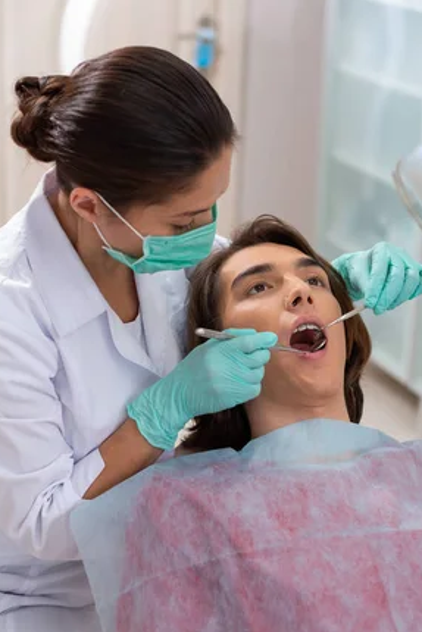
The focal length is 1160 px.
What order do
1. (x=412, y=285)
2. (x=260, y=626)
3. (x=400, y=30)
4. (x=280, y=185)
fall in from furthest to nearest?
1. (x=280, y=185)
2. (x=400, y=30)
3. (x=412, y=285)
4. (x=260, y=626)

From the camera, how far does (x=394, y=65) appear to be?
327cm

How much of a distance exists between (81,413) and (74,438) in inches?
1.5

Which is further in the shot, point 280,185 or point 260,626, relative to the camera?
point 280,185

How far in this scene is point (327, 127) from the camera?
11.9 feet

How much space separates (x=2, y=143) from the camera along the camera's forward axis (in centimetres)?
349

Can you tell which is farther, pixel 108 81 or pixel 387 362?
pixel 387 362

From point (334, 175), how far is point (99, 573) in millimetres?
2510

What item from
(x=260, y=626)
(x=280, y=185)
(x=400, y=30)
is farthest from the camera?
(x=280, y=185)

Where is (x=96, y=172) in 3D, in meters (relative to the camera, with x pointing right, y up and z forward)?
(-0.13, 0.16, 1.32)

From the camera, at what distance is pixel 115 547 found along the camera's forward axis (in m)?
1.32

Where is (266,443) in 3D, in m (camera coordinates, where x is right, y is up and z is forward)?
(0.07, -0.16, 1.46)

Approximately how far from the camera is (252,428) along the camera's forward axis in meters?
1.53

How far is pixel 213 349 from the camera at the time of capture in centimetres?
138

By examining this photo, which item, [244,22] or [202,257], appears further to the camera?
[244,22]

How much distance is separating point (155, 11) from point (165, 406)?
2362 mm

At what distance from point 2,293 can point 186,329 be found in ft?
1.06

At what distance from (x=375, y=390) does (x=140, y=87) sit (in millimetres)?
2328

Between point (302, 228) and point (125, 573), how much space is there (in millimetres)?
2599

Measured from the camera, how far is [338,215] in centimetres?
368

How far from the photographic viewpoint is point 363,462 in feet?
4.62

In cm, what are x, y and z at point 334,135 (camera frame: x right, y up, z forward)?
(38, 56, 362)

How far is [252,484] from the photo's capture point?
4.52 ft
